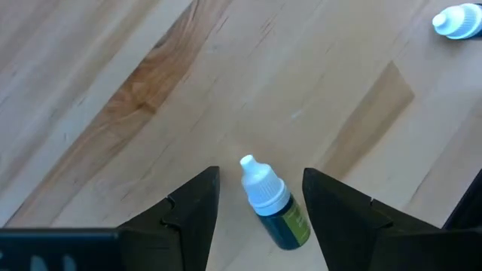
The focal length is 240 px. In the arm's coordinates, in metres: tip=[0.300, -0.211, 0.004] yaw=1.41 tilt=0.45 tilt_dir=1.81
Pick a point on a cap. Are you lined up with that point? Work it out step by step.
Cap: at (266, 190)
Going straight down, the gripper lands at: (265, 180)
Error right in the image ≈ -0.006 m
Error up in the image ≈ 0.000 m
Image right, in the arm's axes = (cos(yaw), sin(yaw)) = (cos(1.41), sin(1.41)) = (0.160, 0.987)
Image up, in the arm's axes = (-sin(yaw), cos(yaw)) = (-0.987, 0.160)
Move = error right × image right + error up × image up = -0.006 × (0.160, 0.987) + 0.000 × (-0.987, 0.160) = (-0.001, -0.006) m
Target = tip + move = (0.300, -0.211) + (-0.001, -0.006) = (0.299, -0.217) m
Length of the move = √((-0.001)² + (-0.006)²) = 0.006 m
Lined up (within 0.02 m)? 0.006 < 0.02, so yes
